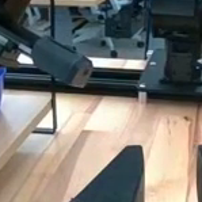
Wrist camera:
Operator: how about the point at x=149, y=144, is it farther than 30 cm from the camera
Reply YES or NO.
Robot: YES
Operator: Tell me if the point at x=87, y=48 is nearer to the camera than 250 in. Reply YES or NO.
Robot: YES
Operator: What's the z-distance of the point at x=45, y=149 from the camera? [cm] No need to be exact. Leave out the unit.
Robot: 52
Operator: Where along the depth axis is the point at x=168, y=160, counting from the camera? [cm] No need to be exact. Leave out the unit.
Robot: 49
